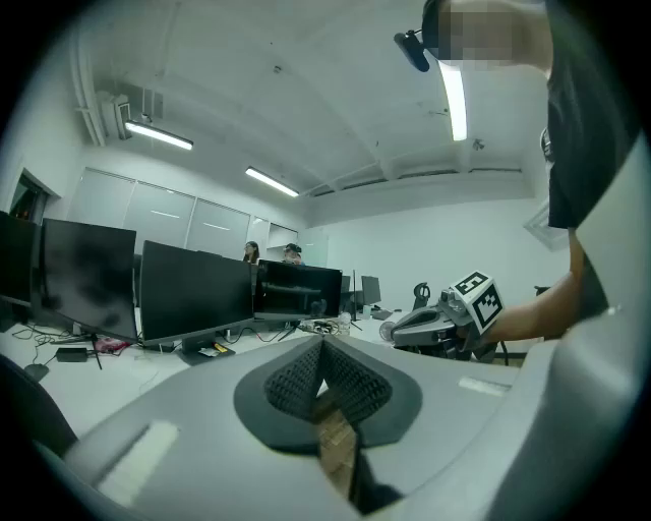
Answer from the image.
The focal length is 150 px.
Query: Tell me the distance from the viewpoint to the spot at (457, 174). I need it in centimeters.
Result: 239.4 centimeters
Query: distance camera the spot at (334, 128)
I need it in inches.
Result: 87.6 inches
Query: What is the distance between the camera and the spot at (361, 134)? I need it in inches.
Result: 81.3 inches
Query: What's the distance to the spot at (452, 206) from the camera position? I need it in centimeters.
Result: 244.5 centimeters
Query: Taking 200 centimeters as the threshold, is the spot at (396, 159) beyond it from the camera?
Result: yep
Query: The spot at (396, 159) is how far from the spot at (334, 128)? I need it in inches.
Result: 57.7 inches
